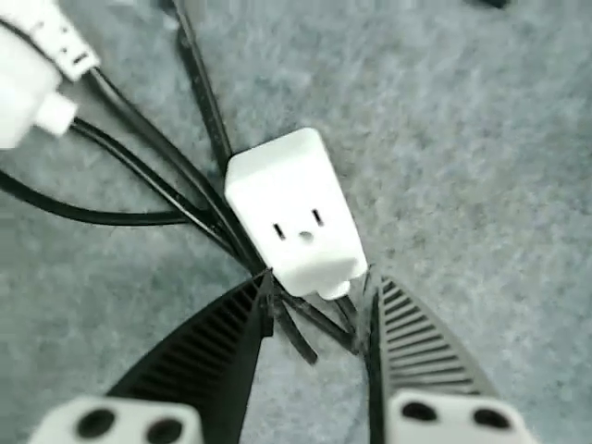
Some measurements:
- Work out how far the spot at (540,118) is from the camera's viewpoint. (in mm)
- Close to 129 millimeters.
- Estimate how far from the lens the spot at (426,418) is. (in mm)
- Close to 75 millimeters.
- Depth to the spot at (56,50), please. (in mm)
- Maybe 106 millimeters.
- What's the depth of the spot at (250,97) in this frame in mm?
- 122 millimeters from the camera.
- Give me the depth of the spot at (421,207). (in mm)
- I'd estimate 142 millimeters.
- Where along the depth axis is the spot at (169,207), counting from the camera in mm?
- Roughly 138 millimeters from the viewpoint.
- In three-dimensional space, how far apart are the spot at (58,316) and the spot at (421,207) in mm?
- Straight line: 138 millimeters.
